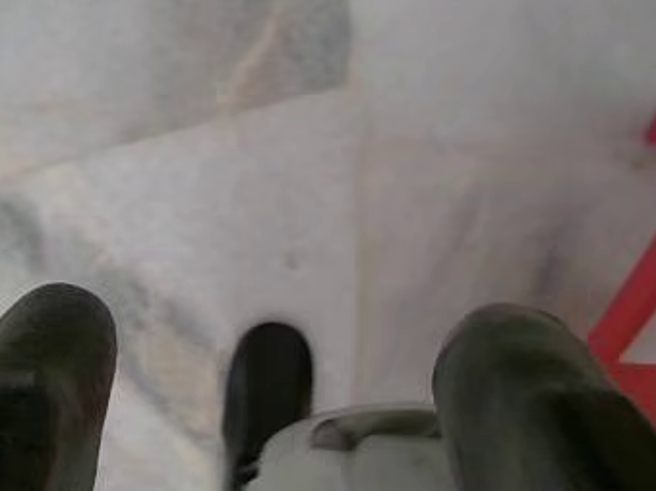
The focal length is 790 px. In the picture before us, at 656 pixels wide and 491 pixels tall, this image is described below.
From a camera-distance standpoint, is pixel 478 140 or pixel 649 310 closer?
pixel 649 310

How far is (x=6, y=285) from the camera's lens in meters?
0.62

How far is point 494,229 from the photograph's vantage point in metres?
0.69

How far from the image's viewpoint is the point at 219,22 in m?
0.67

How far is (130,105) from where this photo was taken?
65.1cm

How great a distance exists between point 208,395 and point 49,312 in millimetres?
565

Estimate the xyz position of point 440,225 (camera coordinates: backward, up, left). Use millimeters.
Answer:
(-681, 16, -91)

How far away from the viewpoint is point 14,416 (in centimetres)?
6.5

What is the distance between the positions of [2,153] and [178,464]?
0.30 metres

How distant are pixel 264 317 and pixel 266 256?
2.03 inches

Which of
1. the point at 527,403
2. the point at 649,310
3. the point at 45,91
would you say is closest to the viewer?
the point at 527,403

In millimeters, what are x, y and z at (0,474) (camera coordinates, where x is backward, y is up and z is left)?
(-59, -18, 26)

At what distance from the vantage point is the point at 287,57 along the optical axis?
673 mm

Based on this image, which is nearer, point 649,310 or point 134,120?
point 649,310

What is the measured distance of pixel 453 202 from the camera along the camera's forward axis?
2.247 ft

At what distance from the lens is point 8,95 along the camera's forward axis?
0.64 m

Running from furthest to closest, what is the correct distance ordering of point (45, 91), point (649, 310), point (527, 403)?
point (45, 91) > point (649, 310) > point (527, 403)

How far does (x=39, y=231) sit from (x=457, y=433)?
0.59 m

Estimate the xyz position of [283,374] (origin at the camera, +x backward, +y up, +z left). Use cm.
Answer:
(-63.3, -10.4, 3.7)

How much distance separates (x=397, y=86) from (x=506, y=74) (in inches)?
3.68

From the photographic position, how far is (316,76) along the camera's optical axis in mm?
675

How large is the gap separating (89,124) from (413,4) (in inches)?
11.40
